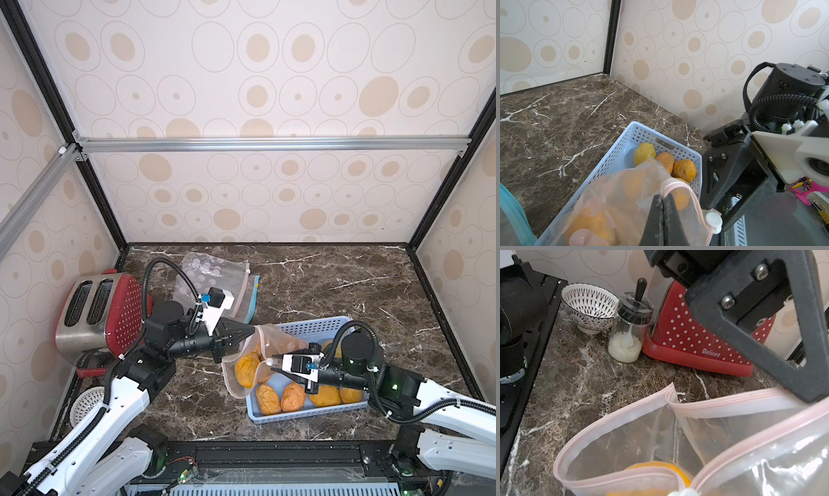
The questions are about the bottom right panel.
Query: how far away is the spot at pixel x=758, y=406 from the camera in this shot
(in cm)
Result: 12.6
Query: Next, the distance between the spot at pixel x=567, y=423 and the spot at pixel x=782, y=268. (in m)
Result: 0.335
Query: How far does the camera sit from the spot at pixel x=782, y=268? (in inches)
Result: 5.0
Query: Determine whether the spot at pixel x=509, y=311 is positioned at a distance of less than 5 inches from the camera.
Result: no
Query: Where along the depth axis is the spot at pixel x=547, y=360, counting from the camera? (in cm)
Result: 44.4
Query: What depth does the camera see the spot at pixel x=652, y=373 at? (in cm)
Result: 51.2
